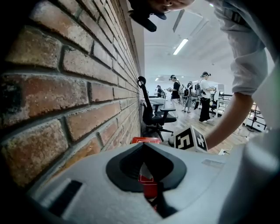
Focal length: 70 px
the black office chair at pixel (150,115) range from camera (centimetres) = 110
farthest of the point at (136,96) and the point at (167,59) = point at (167,59)
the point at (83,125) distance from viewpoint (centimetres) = 10
